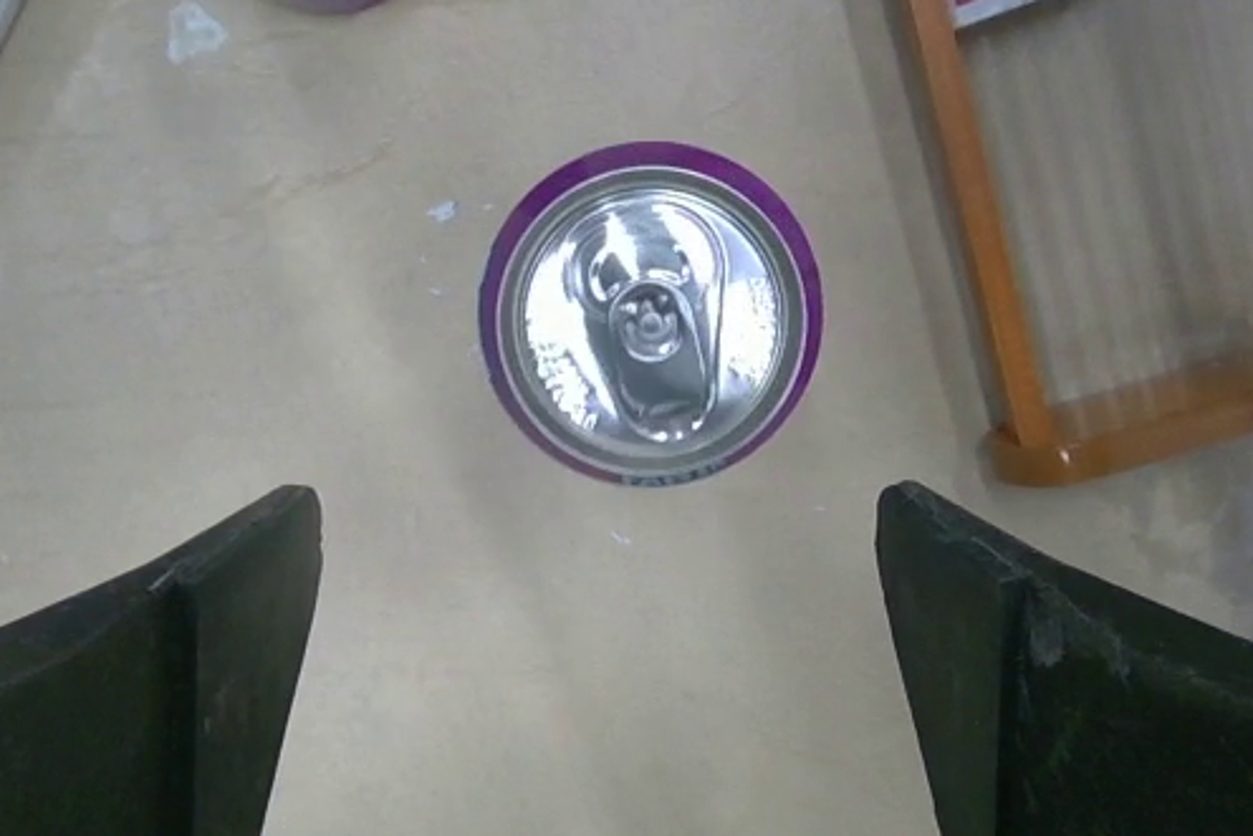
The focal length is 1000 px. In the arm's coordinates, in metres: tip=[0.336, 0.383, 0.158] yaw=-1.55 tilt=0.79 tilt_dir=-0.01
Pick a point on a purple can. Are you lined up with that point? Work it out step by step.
Purple can: pixel (647, 314)
Spot straight below the gripper: (595, 467)
Offset right in the picture ≈ 0.010 m
Offset up in the picture ≈ 0.027 m
Picture right, in the arm's axes = (cos(yaw), sin(yaw)) = (cos(-1.55), sin(-1.55)) = (0.021, -1.000)
Picture up, in the arm's axes = (-sin(yaw), cos(yaw)) = (1.000, 0.021)
Move = offset right × picture right + offset up × picture up = 0.010 × (0.021, -1.000) + 0.027 × (1.000, 0.021) = (0.027, -0.009) m
New position = tip + move = (0.336, 0.383) + (0.027, -0.009) = (0.363, 0.374) m
Length of the move = √(0.027² + (-0.009)²) = 0.028 m
Lined up (within 0.02 m)? 0.028 ≥ 0.02, so no
